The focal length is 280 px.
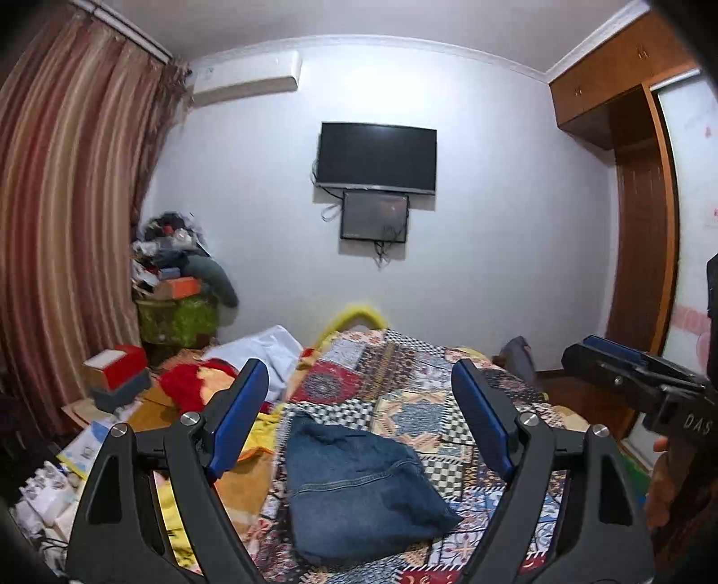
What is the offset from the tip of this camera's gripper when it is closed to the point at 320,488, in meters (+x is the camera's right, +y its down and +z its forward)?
(-0.062, 0.283, 0.222)

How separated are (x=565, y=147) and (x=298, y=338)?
257.4cm

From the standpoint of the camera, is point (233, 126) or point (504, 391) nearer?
point (504, 391)

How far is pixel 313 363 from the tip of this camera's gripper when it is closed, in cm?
77.1

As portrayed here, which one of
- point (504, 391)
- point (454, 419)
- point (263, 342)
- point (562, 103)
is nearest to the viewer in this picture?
point (454, 419)

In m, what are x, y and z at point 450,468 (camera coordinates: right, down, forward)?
(0.177, 0.350, 0.436)

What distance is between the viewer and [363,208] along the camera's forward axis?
63.73 inches

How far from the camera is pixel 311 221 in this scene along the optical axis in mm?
1717

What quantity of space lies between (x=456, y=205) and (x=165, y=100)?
2.35 meters

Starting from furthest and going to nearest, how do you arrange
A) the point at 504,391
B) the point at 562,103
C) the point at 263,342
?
the point at 562,103
the point at 263,342
the point at 504,391

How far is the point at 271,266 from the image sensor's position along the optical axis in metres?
1.77

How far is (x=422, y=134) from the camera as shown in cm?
152.7

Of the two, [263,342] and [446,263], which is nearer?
[263,342]

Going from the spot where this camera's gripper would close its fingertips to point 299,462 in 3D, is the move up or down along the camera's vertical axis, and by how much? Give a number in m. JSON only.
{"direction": "down", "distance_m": 0.272}

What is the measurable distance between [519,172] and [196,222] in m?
2.35

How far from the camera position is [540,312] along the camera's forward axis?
176.5cm

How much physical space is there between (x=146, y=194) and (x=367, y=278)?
1873 millimetres

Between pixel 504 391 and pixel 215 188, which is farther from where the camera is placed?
pixel 215 188

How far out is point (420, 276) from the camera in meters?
1.76

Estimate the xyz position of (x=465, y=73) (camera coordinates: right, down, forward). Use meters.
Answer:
(0.788, -1.600, 1.476)

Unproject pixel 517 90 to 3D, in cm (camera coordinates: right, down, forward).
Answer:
(123.5, -155.6, 147.6)

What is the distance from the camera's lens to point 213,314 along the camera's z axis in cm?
172.1

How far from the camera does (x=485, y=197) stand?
164.5 cm

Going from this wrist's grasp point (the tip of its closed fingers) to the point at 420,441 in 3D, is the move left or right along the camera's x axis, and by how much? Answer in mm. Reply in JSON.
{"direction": "right", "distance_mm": 131}

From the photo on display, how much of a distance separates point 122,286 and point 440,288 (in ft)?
6.80

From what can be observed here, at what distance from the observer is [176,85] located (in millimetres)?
1368

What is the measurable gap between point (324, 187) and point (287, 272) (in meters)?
0.60
